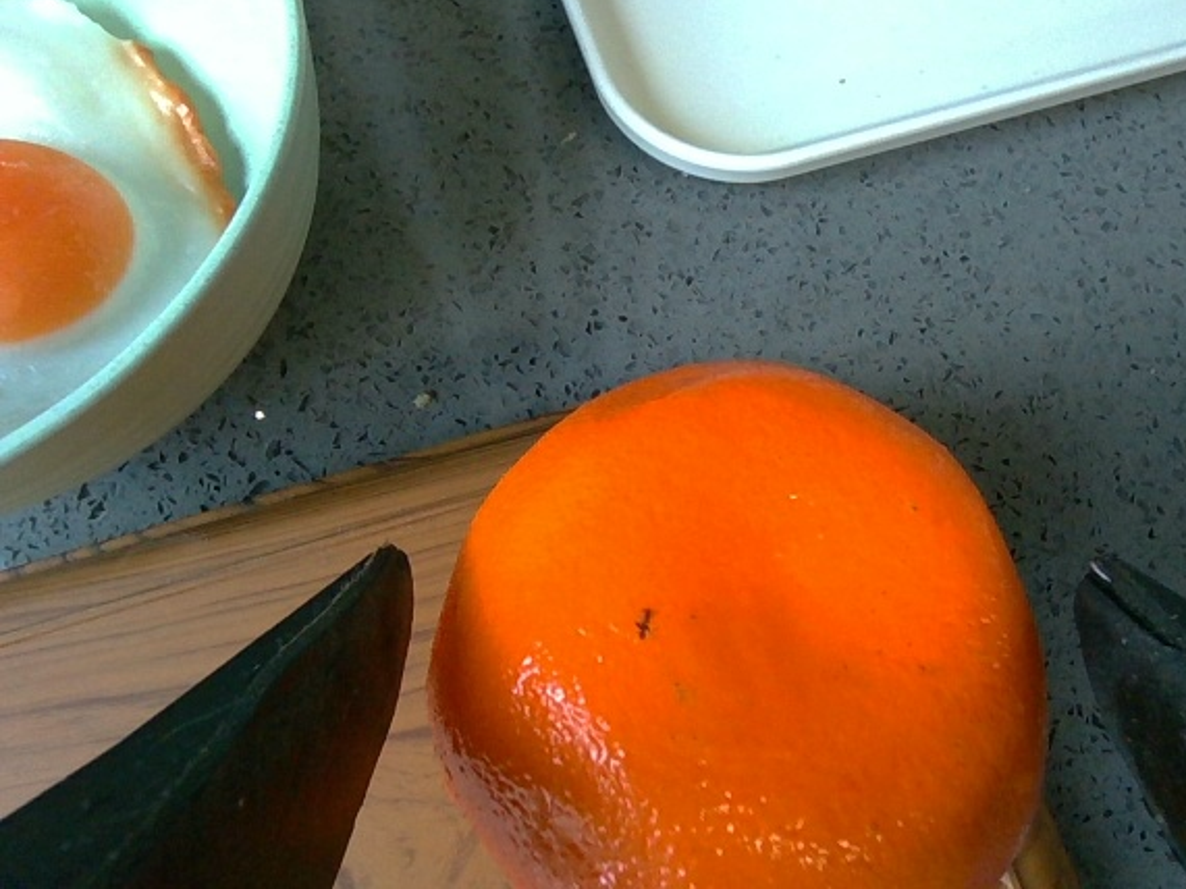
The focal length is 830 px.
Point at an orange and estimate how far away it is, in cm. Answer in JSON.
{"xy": [736, 620], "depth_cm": 7.8}
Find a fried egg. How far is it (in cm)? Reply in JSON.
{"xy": [125, 204], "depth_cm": 14.7}
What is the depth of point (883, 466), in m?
0.088
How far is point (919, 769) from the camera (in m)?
0.074
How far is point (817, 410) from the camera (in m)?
0.091
